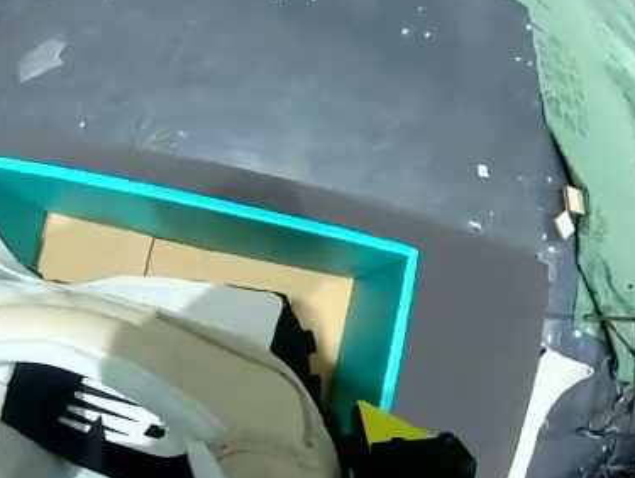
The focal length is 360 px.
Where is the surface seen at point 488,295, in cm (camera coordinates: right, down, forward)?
(21.0, 6.6, 40.2)

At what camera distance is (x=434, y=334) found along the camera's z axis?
0.381m

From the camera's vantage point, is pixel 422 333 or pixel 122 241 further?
pixel 422 333

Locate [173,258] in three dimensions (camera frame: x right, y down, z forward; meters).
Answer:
(-0.145, 0.017, 0.341)

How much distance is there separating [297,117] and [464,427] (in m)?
1.116

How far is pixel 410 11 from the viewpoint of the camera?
56.85 inches

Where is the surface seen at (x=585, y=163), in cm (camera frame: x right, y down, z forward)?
(138.3, -43.5, 147.0)

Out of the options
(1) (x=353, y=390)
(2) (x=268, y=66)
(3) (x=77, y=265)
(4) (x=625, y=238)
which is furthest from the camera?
(4) (x=625, y=238)

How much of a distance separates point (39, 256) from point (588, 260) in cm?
189.6

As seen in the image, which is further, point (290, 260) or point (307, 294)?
point (307, 294)

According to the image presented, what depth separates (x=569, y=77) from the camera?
1.593 meters

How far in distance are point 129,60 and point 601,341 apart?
2460 millimetres

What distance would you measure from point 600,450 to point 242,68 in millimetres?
2491

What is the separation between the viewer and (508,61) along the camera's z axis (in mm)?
1504

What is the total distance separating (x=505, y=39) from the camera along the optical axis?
1538 millimetres

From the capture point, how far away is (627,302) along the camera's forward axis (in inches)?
53.98

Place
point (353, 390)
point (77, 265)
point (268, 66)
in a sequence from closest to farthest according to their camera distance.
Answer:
point (353, 390) → point (77, 265) → point (268, 66)

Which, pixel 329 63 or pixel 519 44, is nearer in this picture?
pixel 329 63

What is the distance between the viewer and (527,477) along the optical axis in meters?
1.132

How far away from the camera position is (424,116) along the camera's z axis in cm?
133.1

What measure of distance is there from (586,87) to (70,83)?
2694 millimetres

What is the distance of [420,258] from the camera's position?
39.5 centimetres

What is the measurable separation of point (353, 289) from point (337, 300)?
0.065 feet
